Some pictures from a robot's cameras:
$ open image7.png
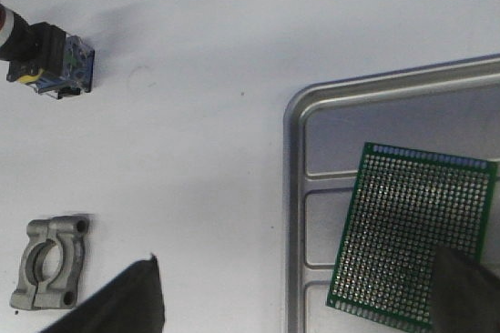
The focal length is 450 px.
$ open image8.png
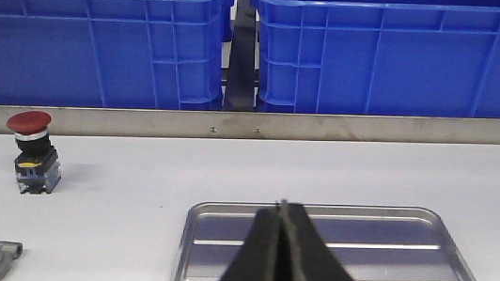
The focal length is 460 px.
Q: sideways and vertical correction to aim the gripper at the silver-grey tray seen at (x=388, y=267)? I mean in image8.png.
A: 92 millimeters to the right, 184 millimeters down
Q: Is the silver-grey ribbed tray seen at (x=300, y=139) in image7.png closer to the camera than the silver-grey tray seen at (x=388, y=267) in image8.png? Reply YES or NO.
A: YES
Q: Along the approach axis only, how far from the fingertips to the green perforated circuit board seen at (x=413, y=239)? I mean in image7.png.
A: 81 millimeters
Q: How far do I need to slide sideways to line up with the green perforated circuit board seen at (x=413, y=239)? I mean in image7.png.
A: 53 millimeters to the right
